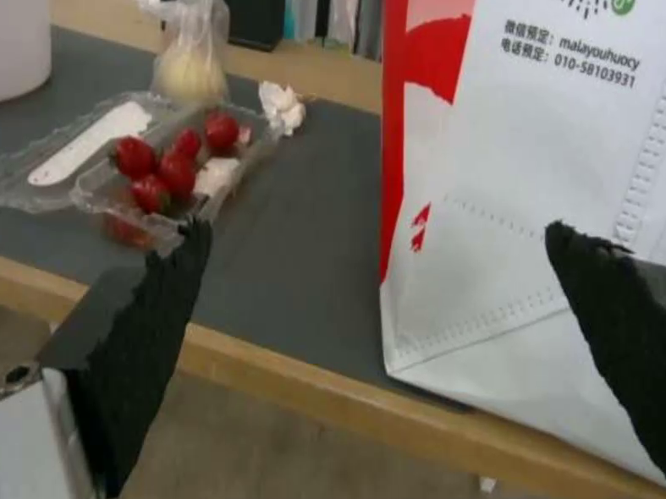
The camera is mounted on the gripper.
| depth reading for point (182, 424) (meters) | 1.112 |
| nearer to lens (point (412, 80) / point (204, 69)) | point (412, 80) |
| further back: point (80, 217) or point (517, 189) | point (80, 217) |
